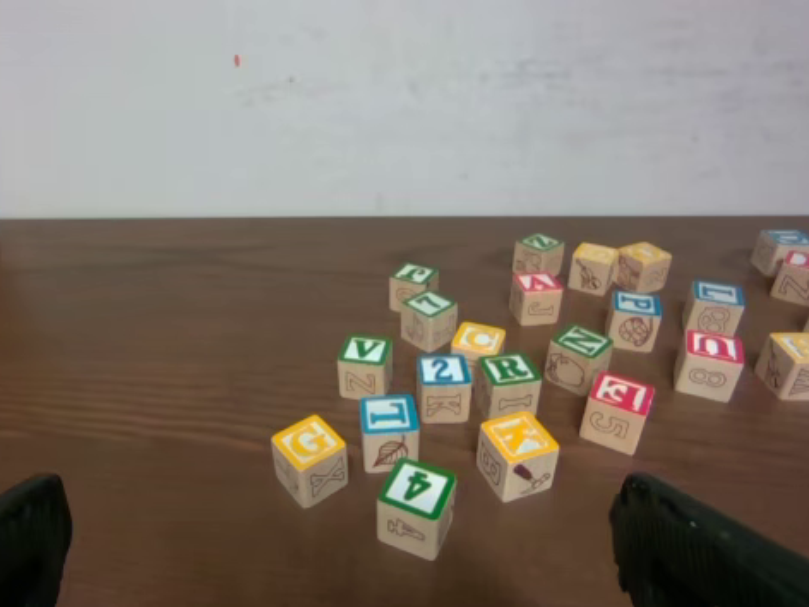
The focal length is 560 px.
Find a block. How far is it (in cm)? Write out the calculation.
Pixel: (305, 446)
Endpoints: (291, 427), (331, 493)
Apparent size = sqrt((331 - 291)**2 + (493 - 427)**2) = 77 px
Real size ~ 4.0 cm
Distance = focal length * real size / apparent size = 560 * 4.0 / 77 = 29.1 cm
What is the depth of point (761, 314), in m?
0.42
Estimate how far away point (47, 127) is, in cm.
61.6
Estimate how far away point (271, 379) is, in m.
0.38
